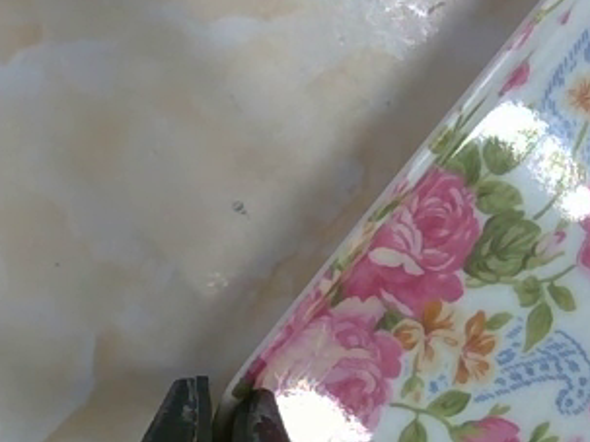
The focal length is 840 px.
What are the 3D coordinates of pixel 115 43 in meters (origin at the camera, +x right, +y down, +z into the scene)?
(-0.029, -0.028, 0.135)

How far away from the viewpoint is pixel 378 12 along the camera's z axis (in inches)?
5.73

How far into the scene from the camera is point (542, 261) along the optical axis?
0.523 feet

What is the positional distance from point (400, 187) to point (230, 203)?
3.0 cm

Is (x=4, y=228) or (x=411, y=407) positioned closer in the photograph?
(x=4, y=228)

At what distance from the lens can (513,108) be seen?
15.3 centimetres

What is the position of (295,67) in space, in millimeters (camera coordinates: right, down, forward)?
(0, -25, 143)

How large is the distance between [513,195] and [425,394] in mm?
40

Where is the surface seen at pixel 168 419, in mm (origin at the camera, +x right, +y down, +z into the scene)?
(-19, 29, 120)

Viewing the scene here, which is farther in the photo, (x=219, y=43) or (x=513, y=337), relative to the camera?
(x=513, y=337)

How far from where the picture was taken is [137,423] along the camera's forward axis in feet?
0.48

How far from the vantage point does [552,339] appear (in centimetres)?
16.3

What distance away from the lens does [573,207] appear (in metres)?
0.16

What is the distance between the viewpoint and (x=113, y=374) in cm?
14.5

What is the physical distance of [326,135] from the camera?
0.15 meters

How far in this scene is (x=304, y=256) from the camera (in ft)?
0.49

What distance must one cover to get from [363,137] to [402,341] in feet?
0.12

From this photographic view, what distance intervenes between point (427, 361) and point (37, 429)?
72mm

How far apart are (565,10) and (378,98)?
0.04m

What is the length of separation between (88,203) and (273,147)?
33 mm
